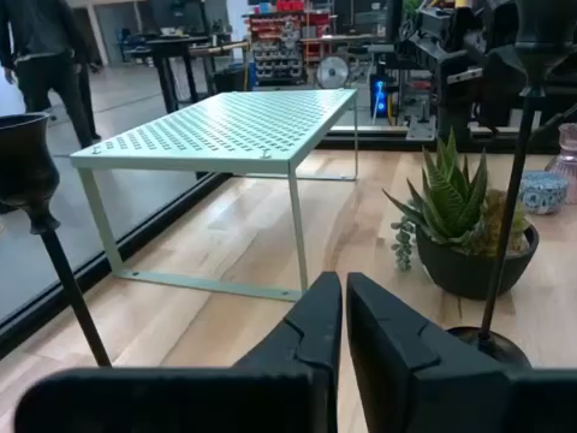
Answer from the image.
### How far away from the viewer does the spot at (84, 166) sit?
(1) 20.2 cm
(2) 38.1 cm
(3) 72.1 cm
2

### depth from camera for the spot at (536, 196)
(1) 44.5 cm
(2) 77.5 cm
1

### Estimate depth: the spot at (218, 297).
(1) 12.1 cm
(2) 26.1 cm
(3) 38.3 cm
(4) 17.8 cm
3

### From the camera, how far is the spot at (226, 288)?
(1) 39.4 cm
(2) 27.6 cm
1

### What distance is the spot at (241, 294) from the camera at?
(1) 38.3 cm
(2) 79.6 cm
1

